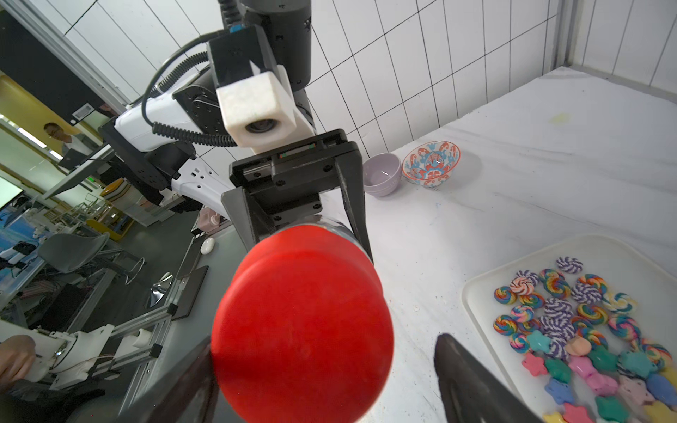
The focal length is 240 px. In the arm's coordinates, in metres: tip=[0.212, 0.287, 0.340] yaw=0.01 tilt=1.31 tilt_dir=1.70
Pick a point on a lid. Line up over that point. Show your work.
Lid: at (303, 321)
Where the gripper would land: (330, 346)
Gap right in the image ≈ 0.003 m
Gap up in the image ≈ -0.003 m
Image right, in the arm's axes = (cos(yaw), sin(yaw)) = (cos(0.01), sin(0.01)) = (1.000, 0.010)
Image up, in the arm's axes = (-sin(yaw), cos(yaw)) = (-0.010, 1.000)
Move = gap right × image right + gap up × image up = 0.003 × (1.000, 0.010) + (-0.003) × (-0.010, 1.000) = (0.003, -0.003) m
New position = tip + move = (0.212, 0.287) + (0.003, -0.003) = (0.215, 0.284) m
Length of the move = √(0.003² + (-0.003)²) = 0.004 m
Lined up before moving (within 0.02 m)? 0.004 < 0.02, so yes
